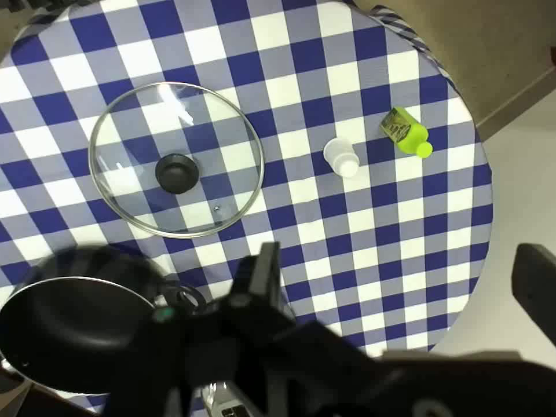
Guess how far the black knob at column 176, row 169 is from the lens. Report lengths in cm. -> ~57.0 centimetres
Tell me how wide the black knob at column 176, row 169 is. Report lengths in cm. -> ~5.5 centimetres
